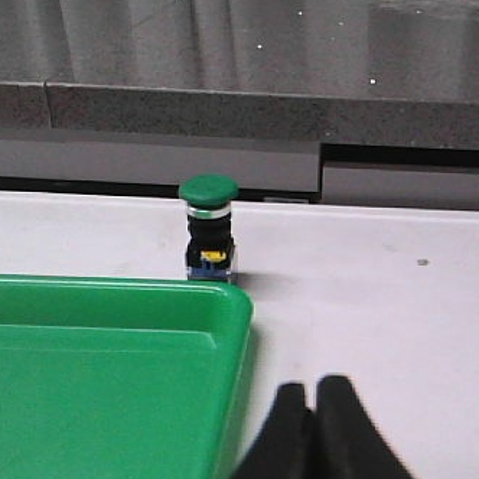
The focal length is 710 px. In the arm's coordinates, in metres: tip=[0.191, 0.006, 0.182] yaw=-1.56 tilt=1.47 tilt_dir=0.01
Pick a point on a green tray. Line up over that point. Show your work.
Green tray: at (25, 401)
Spot straight below the gripper: below the image
Error right in the image ≈ -0.158 m
Error up in the image ≈ 0.217 m
Image right, in the arm's axes = (cos(yaw), sin(yaw)) = (cos(-1.56), sin(-1.56)) = (0.011, -1.000)
Image up, in the arm's axes = (-sin(yaw), cos(yaw)) = (1.000, 0.011)
Move = error right * image right + error up * image up = -0.158 * (0.011, -1.000) + 0.217 * (1.000, 0.011) = (0.215, 0.160) m
Goal = tip + move = (0.191, 0.006) + (0.215, 0.160) = (0.406, 0.166) m
Distance to move = sqrt(0.215^2 + 0.160^2) = 0.268 m
Lined up before the move (within 0.02 m)? 0.268 >= 0.02, so no
